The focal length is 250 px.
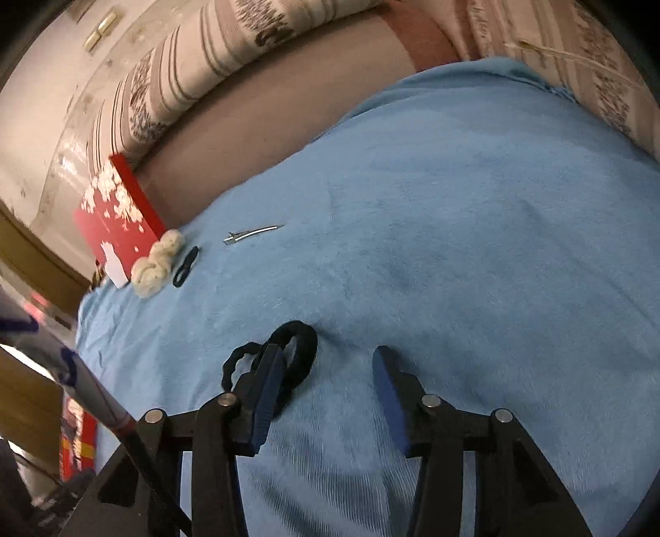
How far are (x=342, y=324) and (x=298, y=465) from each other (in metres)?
0.089

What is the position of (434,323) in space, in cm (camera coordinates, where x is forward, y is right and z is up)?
(12.1, 5.5, -2.0)

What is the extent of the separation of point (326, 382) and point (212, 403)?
0.255 ft

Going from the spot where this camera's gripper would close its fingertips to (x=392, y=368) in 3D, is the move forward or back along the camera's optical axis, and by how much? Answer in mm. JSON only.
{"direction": "back", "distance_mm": 30}

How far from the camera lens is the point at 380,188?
0.647 feet

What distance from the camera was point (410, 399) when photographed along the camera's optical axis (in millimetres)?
80

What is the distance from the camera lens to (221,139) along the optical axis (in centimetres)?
37.6

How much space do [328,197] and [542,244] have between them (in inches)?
7.19

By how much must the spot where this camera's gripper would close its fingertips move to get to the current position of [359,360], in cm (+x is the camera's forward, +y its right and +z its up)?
(0.6, 1.7, -0.5)

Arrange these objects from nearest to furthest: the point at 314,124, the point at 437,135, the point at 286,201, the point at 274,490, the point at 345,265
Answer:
the point at 274,490
the point at 345,265
the point at 437,135
the point at 286,201
the point at 314,124

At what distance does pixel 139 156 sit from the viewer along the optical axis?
0.362 metres

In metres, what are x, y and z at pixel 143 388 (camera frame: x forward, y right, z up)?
(0.225, -0.216, -0.123)

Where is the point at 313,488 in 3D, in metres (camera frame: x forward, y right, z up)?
(0.106, -0.007, -0.110)

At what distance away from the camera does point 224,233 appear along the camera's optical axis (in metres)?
0.303

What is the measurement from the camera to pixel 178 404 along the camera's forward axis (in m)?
0.187

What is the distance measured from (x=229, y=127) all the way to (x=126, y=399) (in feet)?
1.508

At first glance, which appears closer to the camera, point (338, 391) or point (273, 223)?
point (338, 391)

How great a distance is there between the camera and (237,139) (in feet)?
1.243

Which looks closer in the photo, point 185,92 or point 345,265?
point 345,265

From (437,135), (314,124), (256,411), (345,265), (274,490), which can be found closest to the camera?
(256,411)

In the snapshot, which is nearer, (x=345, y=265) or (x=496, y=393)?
(x=496, y=393)

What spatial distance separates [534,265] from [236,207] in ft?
1.134

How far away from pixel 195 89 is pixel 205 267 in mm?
307

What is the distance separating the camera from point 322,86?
32.2 cm

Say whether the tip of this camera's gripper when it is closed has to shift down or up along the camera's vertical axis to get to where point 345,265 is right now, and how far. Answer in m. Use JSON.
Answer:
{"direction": "up", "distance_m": 0.049}

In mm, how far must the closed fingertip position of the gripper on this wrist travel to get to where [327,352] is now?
19

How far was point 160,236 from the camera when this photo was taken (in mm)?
402
